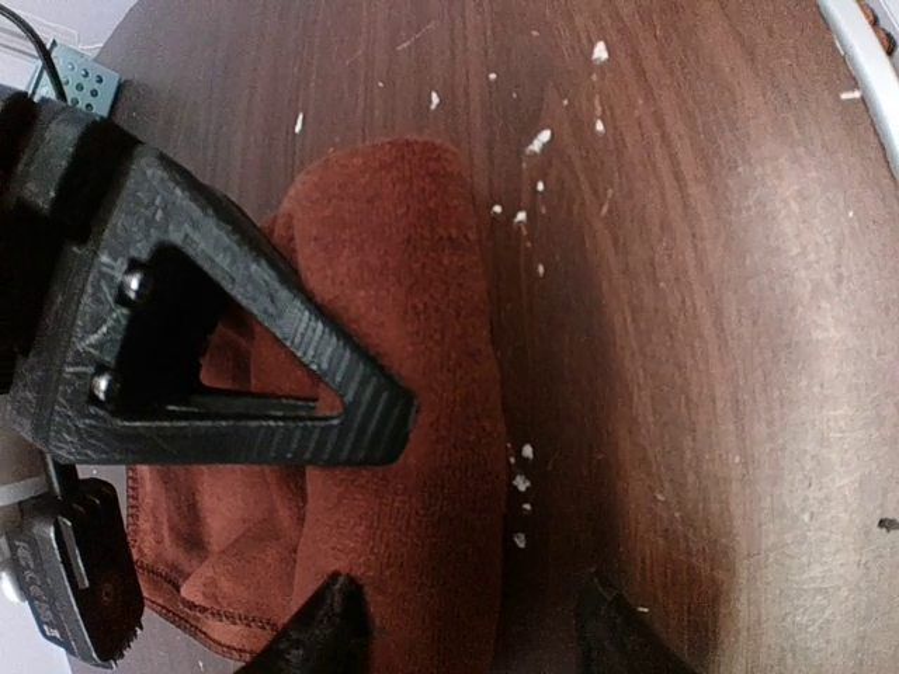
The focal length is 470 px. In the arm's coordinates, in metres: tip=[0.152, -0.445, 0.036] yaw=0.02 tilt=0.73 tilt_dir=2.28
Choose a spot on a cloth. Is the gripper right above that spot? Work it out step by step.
Cloth: pixel (235, 544)
Where the gripper would land: (466, 596)
Error right in the image ≈ -0.087 m
Error up in the image ≈ -0.006 m (measured parallel to the ground, though from here the point appears above the landing spot)
Image right, in the arm's axes = (cos(yaw), sin(yaw)) = (cos(0.02), sin(0.02)) = (1.000, 0.020)
Image up, in the arm's axes = (-sin(yaw), cos(yaw)) = (-0.020, 1.000)
Move = error right × image right + error up × image up = -0.087 × (1.000, 0.020) + (-0.006) × (-0.020, 1.000) = (-0.087, -0.008) m
Target = tip + move = (0.152, -0.445) + (-0.087, -0.008) = (0.065, -0.453) m
Distance to move = √((-0.087)² + (-0.008)²) = 0.087 m
Lined up (within 0.02 m)? 0.087 ≥ 0.02, so no
